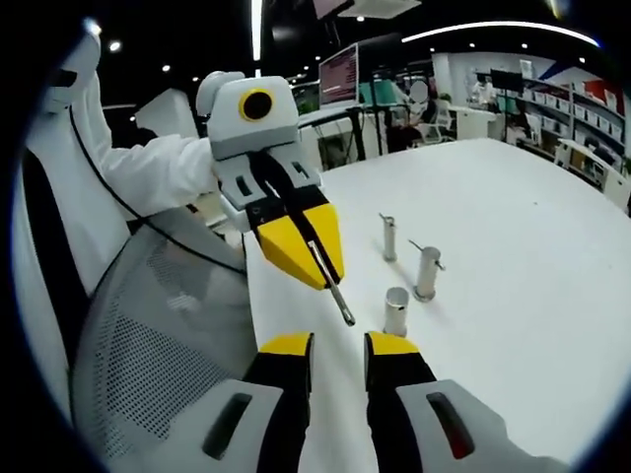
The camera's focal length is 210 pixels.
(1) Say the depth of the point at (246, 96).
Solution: 0.12 m
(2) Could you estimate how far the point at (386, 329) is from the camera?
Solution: 0.18 m
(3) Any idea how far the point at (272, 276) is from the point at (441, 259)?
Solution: 0.24 m
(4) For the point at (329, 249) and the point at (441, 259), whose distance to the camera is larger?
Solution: the point at (441, 259)
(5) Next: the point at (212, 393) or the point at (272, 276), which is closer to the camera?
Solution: the point at (212, 393)
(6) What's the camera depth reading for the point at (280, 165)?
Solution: 0.16 m
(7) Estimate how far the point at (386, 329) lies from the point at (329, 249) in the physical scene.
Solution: 0.12 m
